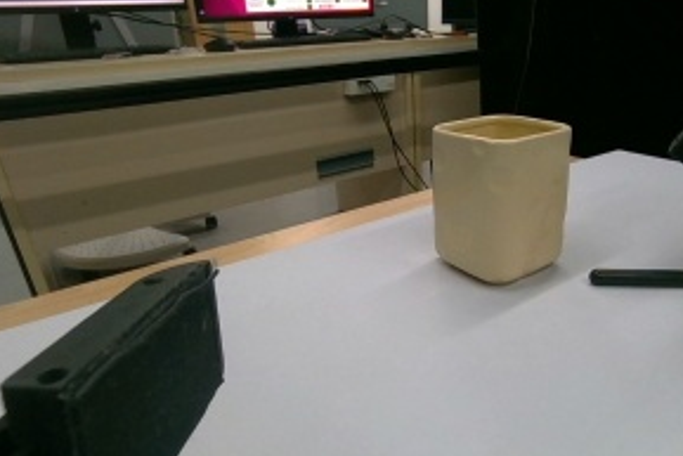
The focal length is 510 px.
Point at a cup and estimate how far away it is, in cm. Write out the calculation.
Location: (502, 197)
Edge pixels: (433, 197), (565, 203)
Size in the image = sqrt((565 - 433)^2 + (203 - 197)^2) = 132 px
Real size ≈ 9.7 cm
Depth = focal length * real size / size in the image = 510 * 9.7 / 132 = 37.5 cm
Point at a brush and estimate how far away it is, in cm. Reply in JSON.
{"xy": [651, 277], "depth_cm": 36.8}
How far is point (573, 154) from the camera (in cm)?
148.5
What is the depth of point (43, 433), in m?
0.056
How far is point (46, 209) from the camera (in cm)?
124.2
